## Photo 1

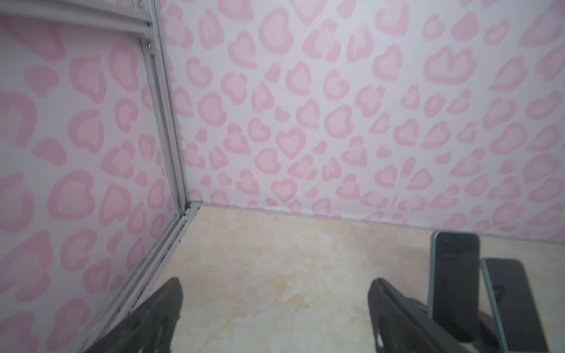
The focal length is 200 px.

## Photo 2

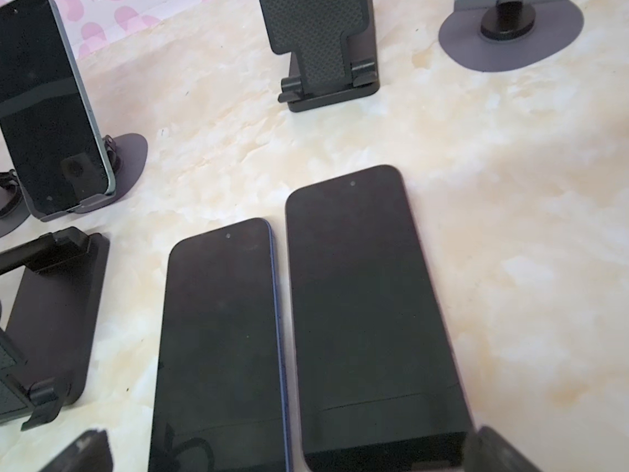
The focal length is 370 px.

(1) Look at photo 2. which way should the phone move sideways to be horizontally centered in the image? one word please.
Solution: right
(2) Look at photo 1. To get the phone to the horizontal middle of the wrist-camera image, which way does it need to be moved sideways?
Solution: left
